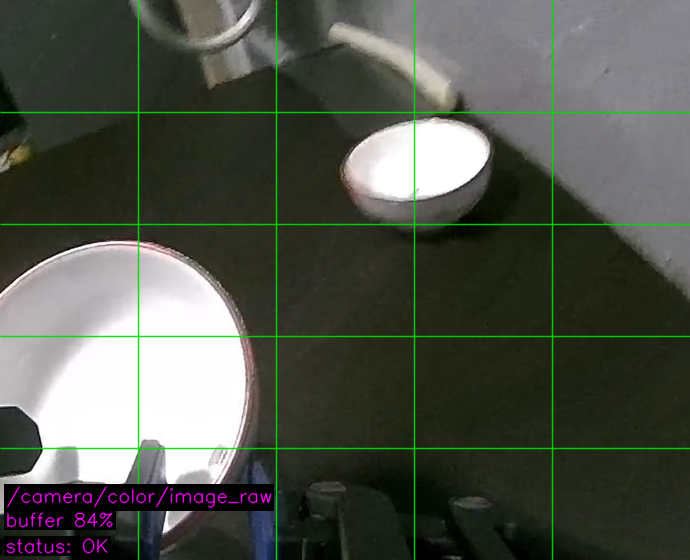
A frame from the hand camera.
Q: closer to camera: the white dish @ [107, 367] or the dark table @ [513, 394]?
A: the white dish
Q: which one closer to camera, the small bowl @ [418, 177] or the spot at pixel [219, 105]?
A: the small bowl @ [418, 177]
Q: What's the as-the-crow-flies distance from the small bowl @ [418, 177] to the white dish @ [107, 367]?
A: 264 millimeters
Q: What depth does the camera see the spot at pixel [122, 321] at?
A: 182 millimeters
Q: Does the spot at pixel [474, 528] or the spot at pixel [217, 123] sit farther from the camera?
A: the spot at pixel [217, 123]
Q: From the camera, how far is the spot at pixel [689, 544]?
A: 225 millimeters
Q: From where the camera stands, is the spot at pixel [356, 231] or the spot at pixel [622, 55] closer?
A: the spot at pixel [622, 55]
